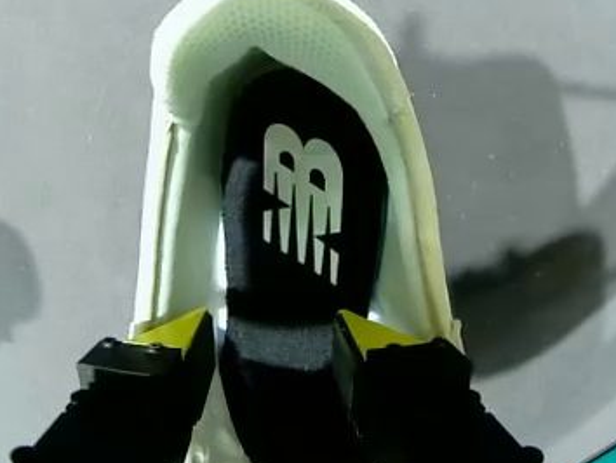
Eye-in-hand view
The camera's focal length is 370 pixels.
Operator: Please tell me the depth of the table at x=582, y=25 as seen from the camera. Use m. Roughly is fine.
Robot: 0.16 meters.
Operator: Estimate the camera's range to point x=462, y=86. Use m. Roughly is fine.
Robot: 0.17 meters.
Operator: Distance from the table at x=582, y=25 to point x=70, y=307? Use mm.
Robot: 367 millimeters.
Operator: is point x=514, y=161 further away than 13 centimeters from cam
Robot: Yep.
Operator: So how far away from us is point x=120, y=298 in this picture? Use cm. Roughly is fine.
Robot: 18 centimeters.
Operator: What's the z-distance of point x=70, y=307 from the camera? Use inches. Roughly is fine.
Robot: 7 inches.
